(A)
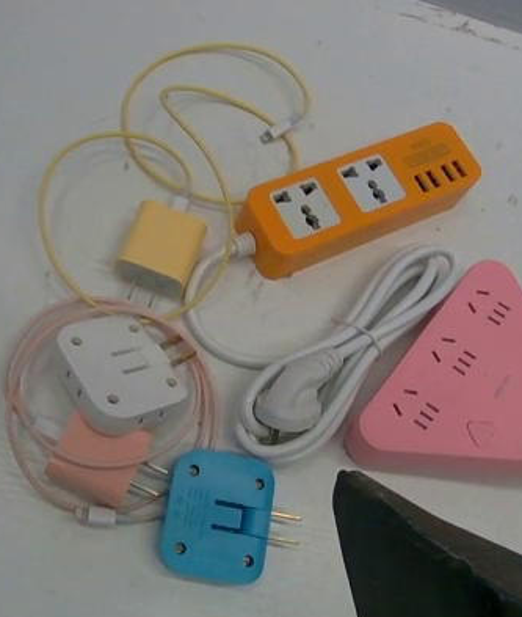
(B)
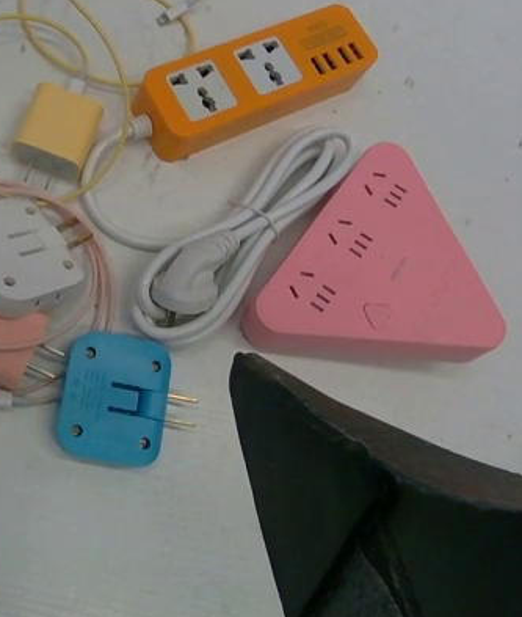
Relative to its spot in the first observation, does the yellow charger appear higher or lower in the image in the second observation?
Higher.
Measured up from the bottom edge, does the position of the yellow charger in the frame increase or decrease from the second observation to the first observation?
Decrease.
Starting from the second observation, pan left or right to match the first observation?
Left.
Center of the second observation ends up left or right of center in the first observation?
Right.
